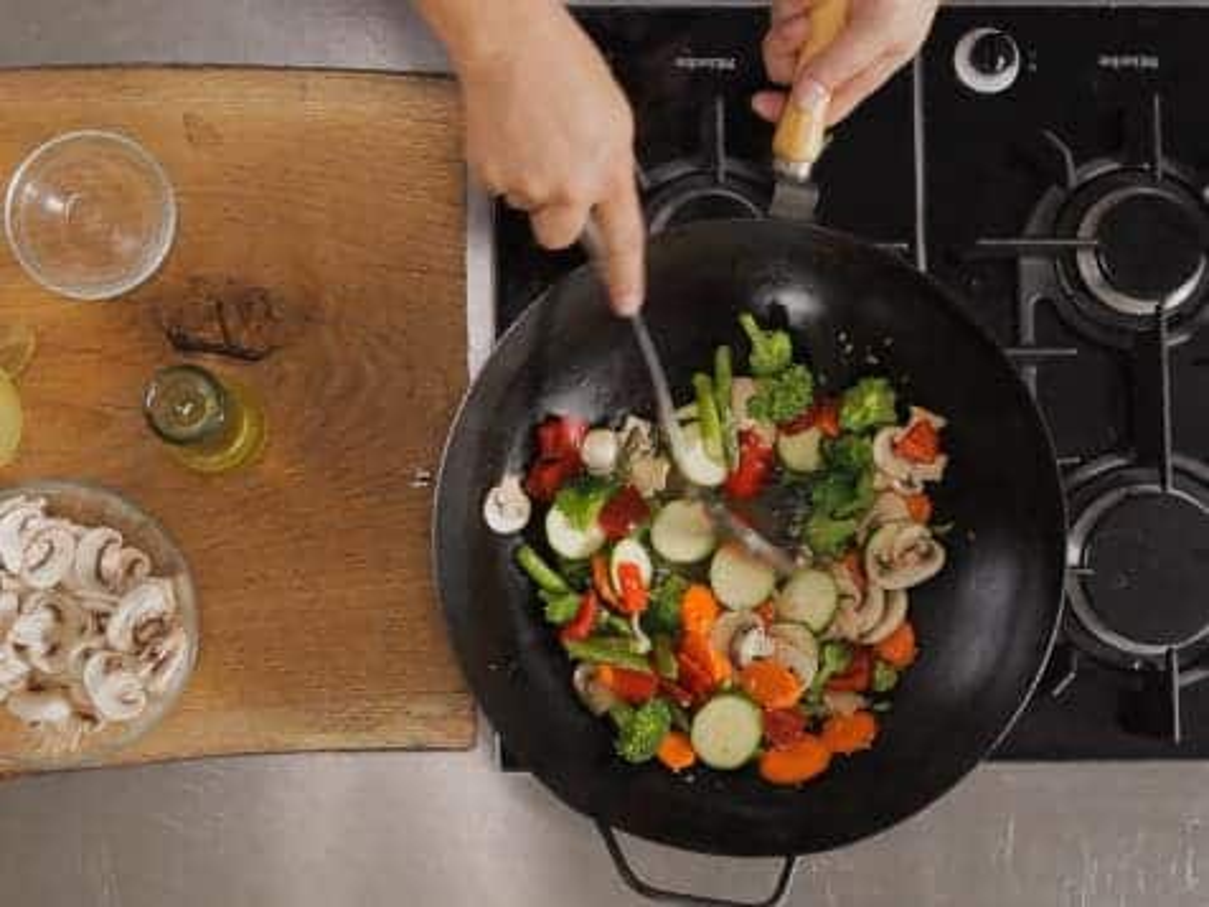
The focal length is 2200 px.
how far away is the frying pan from the camera in this shot
Report lengths in m. Answer in JSON.
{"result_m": 1.36}
Is the sliced mushroom near (902, 555) less than 2.4 m away from where the picture was taken? Answer in JSON.
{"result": true}
Camera-to-sliced carrot near (796, 760) range? Report lengths in m. Answer in JSON.
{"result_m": 1.33}
So how far away from us is pixel (966, 440) in this picture? Report lengths in m. Answer in JSON.
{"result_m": 1.33}
